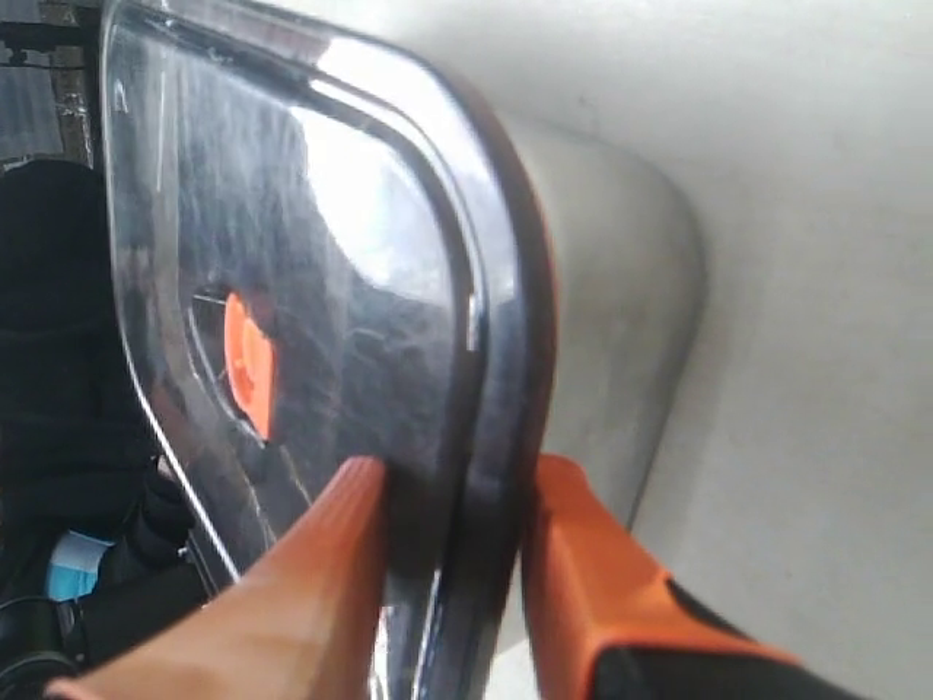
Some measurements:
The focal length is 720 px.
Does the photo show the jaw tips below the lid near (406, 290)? yes
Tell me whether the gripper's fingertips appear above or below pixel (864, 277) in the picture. below
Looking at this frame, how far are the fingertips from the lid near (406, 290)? 40 millimetres
